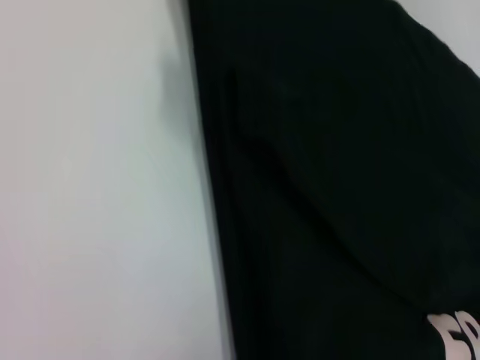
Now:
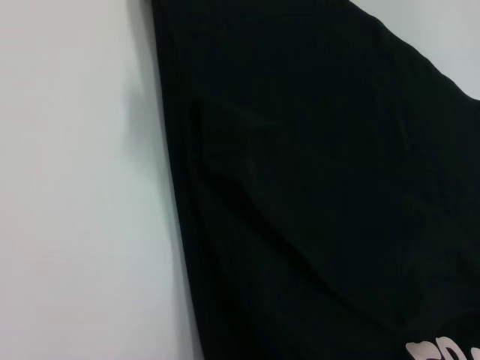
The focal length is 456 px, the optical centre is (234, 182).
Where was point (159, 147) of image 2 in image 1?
[192, 115]
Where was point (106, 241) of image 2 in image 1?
[145, 201]
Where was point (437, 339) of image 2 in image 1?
[456, 312]
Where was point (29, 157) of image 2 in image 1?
[73, 117]
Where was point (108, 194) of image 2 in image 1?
[146, 157]
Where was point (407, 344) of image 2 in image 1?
[428, 315]
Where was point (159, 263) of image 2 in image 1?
[195, 225]
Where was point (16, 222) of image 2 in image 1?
[62, 178]
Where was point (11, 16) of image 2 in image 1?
out of view
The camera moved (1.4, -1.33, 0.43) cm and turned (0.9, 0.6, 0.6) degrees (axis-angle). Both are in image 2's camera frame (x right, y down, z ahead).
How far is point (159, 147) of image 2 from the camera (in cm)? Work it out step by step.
Match in image 1: (192, 115)
Lens distortion: small
Corrected for the turn = (192, 115) rotated by (-0.9, -0.6, -0.6) degrees = (187, 123)
Parallax in x = 187 - 159 = 28 px
Pixels from centre = 187 - 234 = -47 px
Depth = (focal length * move right - pixels from centre * move ahead) / parallax = (456 * 1.4 - (-47) * 0.43) / 28 = (638.4 - (-20.21)) / 28 = 658.61 / 28 = 23.5 cm
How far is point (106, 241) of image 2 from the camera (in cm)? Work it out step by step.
Match in image 1: (145, 201)
Lens distortion: small
Corrected for the turn = (145, 201) rotated by (-0.9, -0.6, -0.6) degrees = (140, 209)
Parallax in x = 140 - 106 = 34 px
Pixels from centre = 140 - 234 = -94 px
Depth = (focal length * move right - pixels from centre * move ahead) / parallax = (456 * 1.4 - (-94) * 0.43) / 34 = (638.4 - (-40.42)) / 34 = 678.82 / 34 = 20.0 cm
